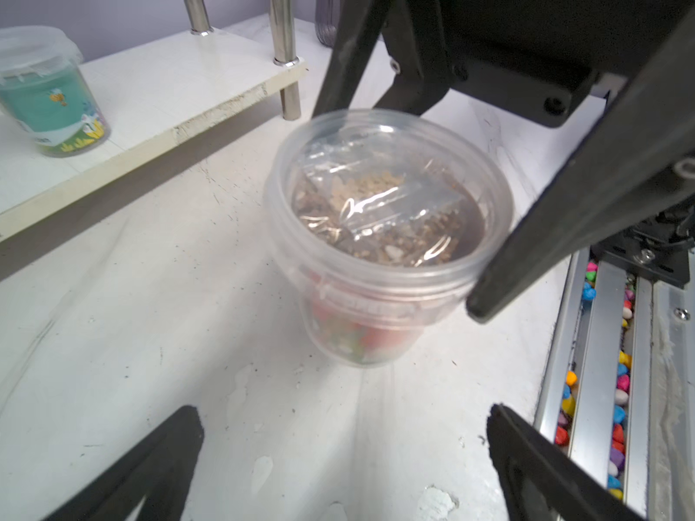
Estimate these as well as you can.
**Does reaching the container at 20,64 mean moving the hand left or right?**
Going by the photo, left.

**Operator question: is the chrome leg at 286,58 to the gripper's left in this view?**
Yes.

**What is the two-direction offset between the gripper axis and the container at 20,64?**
To center the container at 20,64 on the tool axis, the gripper moves 8.3 in to the left and 4.2 in up.

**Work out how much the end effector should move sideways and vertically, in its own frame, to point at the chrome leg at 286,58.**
Move the gripper 2.8 in to the left and 5.0 in up.

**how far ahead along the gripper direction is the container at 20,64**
Roughly 6.2 in.

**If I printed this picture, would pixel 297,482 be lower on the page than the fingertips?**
Yes.

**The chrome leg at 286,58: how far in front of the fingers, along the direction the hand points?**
Something like 13.5 in.

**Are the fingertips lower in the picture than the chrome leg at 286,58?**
Yes.

